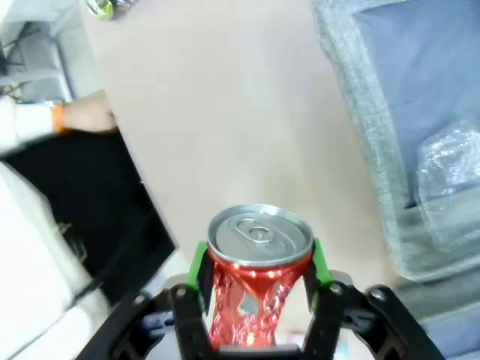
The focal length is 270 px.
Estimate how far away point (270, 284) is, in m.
0.118
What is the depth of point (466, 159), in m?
0.182
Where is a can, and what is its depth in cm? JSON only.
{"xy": [260, 244], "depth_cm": 12.5}
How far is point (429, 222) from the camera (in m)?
0.219
